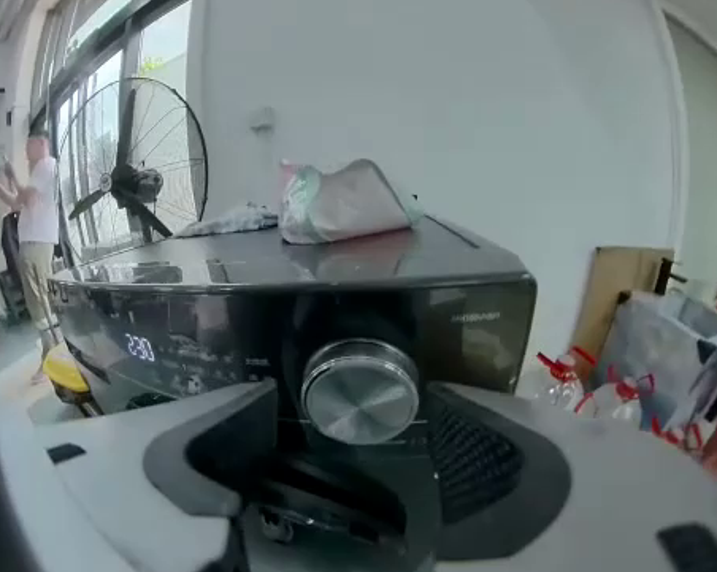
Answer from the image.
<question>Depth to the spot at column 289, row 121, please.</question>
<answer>The depth is 0.974 m.</answer>
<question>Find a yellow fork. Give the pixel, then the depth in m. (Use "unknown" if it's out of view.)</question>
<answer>unknown</answer>
